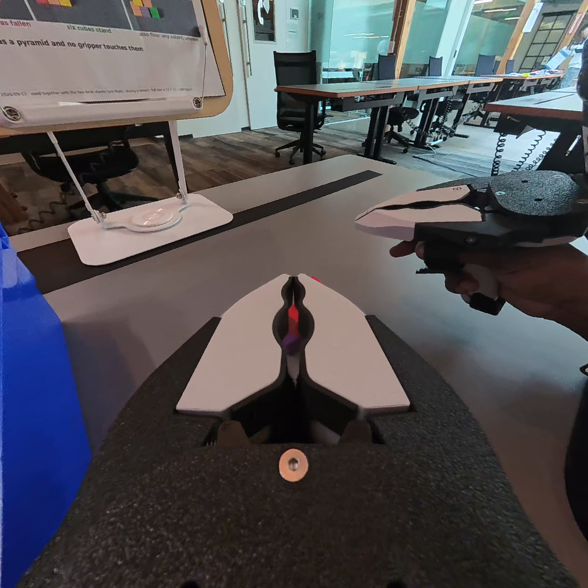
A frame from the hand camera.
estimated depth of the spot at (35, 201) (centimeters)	216.7
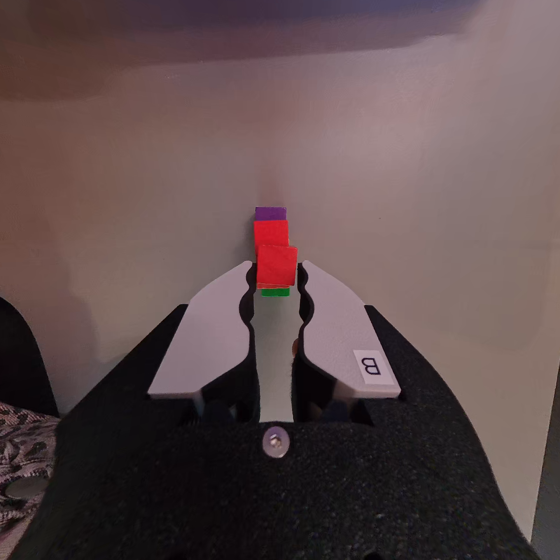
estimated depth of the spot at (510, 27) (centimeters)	15.4
